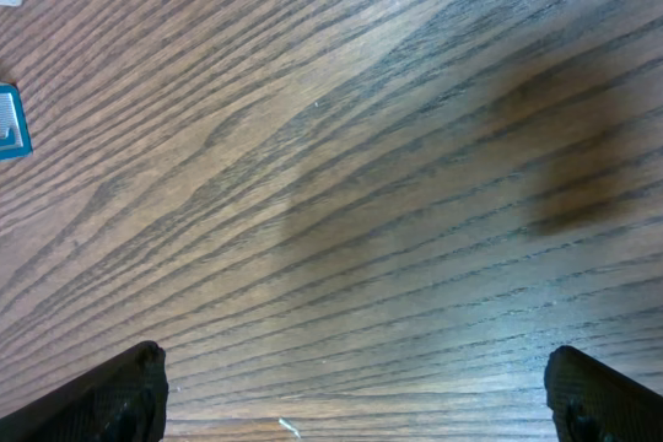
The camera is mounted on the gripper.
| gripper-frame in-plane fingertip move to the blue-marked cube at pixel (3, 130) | 14.9cm to the left / 3.7cm up |
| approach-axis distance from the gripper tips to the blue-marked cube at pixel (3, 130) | 8.9cm |
